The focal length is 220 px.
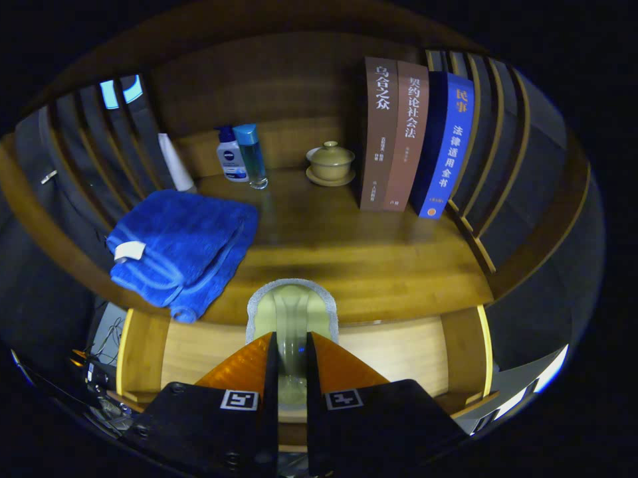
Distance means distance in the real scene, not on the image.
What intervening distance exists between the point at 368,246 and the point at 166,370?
1.311ft

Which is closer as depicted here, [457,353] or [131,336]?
[131,336]

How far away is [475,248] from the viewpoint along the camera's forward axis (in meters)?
0.264

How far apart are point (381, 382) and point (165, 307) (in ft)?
0.826

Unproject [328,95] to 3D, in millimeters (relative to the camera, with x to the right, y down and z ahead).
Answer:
(27, -292, 304)

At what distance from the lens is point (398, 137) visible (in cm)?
22.8

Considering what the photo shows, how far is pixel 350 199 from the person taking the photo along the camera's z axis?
1.171 feet

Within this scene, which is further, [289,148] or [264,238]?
[289,148]

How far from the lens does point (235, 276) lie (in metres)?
0.248

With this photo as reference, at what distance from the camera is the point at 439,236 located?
296 mm

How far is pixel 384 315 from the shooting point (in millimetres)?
213

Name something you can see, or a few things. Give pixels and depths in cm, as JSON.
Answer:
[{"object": "lidded tea bowl", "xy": [330, 162], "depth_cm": 33.0}, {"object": "wooden countertop", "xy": [367, 259], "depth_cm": 26.8}, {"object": "folded blue towel", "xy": [181, 245], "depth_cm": 20.6}, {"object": "drawer", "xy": [394, 356], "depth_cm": 27.1}]

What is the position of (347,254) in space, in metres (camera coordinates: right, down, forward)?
(0.037, 0.022, 0.273)

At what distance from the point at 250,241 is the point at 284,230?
52mm

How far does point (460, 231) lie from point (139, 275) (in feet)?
1.518

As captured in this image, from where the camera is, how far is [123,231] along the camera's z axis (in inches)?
7.77

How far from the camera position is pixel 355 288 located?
23.8cm

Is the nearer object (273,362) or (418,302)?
(273,362)
